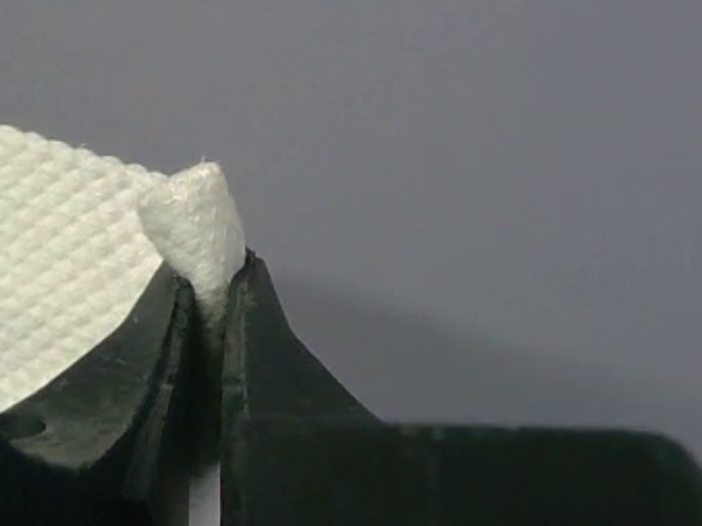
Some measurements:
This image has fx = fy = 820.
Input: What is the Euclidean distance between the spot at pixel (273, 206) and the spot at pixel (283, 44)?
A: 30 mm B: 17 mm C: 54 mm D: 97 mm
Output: D
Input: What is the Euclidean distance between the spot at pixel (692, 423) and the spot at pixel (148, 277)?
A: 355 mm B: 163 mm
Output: A
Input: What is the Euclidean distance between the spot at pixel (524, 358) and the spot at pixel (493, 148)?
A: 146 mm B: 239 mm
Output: A
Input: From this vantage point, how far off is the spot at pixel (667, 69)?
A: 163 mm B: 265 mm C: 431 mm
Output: B
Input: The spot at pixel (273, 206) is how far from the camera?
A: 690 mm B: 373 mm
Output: B
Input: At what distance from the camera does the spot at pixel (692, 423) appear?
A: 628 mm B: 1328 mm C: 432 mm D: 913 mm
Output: C
